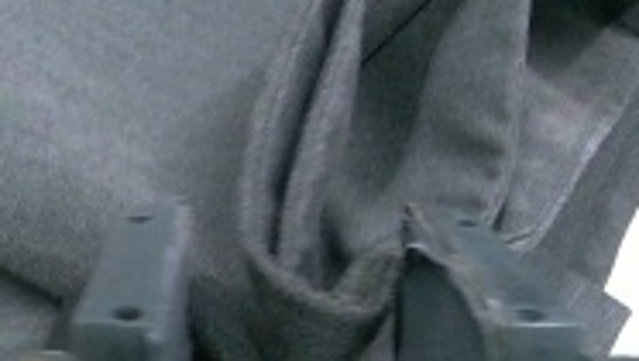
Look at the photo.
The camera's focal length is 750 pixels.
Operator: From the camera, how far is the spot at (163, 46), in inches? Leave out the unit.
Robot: 7.3
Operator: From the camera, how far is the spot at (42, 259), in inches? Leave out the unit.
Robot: 4.9
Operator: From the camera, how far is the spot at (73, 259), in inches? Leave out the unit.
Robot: 4.8
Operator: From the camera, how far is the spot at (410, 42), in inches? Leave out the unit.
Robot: 8.4
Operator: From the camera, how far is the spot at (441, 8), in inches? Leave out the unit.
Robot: 8.5
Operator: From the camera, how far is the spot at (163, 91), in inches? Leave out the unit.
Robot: 6.9
